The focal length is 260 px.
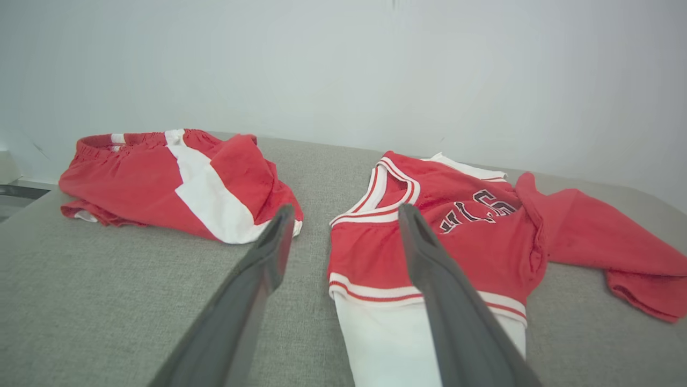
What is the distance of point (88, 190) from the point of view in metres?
0.236

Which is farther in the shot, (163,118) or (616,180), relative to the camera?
(616,180)

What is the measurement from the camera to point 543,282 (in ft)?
0.776

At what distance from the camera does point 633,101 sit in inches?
23.15

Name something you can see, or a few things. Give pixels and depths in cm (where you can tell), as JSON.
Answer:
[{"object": "shorts", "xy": [177, 177]}, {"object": "jersey", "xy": [455, 225], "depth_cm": 25.5}]

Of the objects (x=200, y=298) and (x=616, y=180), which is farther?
(x=616, y=180)

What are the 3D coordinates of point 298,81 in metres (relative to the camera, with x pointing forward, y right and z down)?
(0.565, -0.098, -0.228)

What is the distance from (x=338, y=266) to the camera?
19.0 centimetres

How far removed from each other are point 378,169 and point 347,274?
18.5cm

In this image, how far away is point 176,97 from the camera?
57.6 cm

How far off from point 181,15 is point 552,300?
727 millimetres

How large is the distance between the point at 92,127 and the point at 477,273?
0.845 metres

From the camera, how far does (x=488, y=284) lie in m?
0.208

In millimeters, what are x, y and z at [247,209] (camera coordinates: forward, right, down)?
(239, -89, 21)

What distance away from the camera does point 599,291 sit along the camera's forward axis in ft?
0.779

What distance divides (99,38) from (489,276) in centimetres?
80.1

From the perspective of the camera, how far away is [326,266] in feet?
0.727

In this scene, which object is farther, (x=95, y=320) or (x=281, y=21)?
(x=281, y=21)
